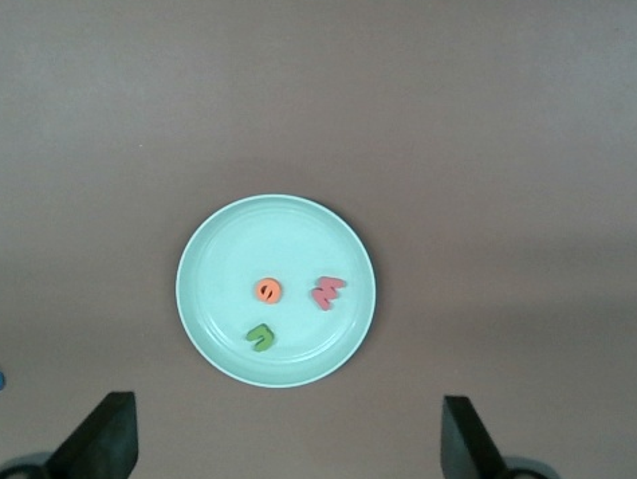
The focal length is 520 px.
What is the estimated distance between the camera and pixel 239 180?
0.523m

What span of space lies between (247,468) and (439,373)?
236mm

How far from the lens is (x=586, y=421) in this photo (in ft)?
1.797

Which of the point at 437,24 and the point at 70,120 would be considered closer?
the point at 437,24

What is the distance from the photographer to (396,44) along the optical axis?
490 mm

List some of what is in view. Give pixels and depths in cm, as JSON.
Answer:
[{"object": "green plate", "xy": [217, 324], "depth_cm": 54.5}]

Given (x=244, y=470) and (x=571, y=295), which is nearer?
(x=571, y=295)

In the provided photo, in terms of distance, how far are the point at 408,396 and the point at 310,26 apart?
39.1 cm

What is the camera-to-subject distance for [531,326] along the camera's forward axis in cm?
53.3

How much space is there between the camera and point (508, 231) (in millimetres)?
516

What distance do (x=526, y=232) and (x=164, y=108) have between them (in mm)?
383

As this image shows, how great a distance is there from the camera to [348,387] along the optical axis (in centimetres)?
55.6

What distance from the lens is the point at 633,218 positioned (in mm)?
507

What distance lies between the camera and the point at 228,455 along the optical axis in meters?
0.580

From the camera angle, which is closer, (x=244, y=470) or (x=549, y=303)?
(x=549, y=303)

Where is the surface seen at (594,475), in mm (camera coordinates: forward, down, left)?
(558, 254, -297)

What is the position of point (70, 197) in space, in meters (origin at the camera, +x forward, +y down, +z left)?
(0.536, -0.043, 0.256)

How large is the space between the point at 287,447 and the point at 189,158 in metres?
0.326
